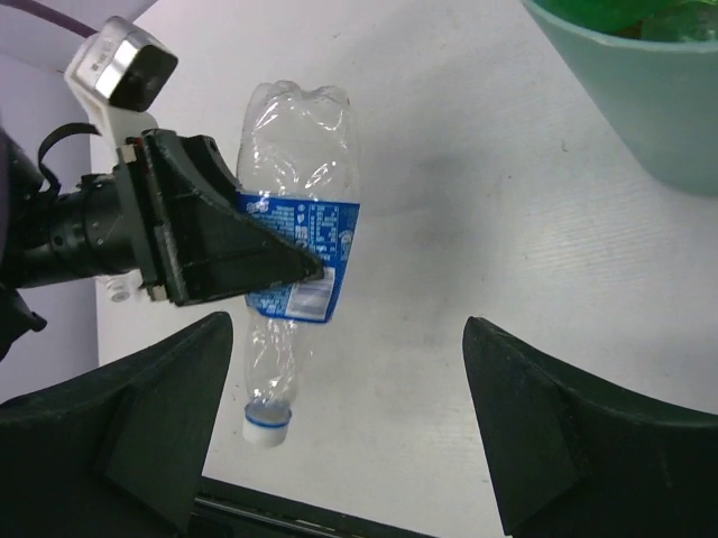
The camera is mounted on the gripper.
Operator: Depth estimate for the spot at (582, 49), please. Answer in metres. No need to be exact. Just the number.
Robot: 0.10
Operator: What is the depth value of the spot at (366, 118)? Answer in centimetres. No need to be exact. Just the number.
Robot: 43
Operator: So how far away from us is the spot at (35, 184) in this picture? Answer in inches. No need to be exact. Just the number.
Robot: 10
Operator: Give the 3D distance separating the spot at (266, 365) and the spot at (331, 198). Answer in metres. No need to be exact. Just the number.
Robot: 0.11
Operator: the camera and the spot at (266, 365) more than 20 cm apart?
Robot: Yep
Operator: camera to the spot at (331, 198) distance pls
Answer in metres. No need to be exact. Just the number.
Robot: 0.26
